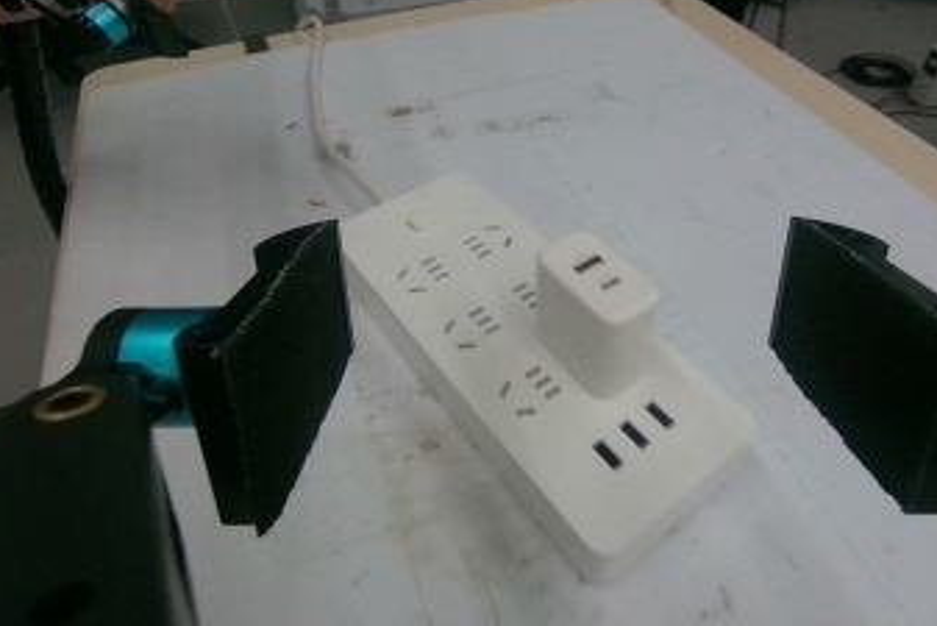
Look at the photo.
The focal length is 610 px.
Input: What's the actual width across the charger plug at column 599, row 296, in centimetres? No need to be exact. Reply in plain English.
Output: 6 cm wide.
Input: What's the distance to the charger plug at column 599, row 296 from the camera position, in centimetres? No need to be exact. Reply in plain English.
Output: Somewhere near 22 cm.
